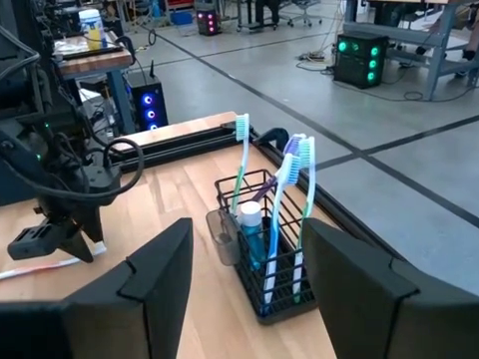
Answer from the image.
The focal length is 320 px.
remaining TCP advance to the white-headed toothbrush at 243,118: 29.5 cm
